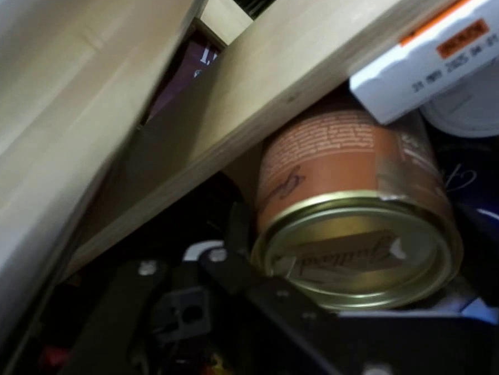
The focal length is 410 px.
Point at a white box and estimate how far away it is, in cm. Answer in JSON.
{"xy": [474, 40], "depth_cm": 12.5}
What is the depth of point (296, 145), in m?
0.152
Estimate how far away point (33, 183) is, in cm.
11.0
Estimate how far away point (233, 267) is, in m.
0.112
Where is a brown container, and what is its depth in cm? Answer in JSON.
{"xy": [324, 157], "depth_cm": 14.0}
